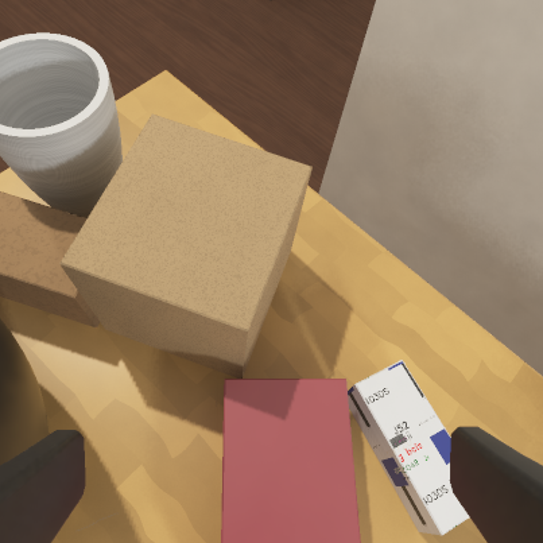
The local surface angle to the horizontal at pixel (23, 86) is 86°.
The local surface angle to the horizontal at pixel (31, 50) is 89°.
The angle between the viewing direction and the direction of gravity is 27°.
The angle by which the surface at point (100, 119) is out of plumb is 1°.
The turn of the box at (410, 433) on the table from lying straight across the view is 63°.
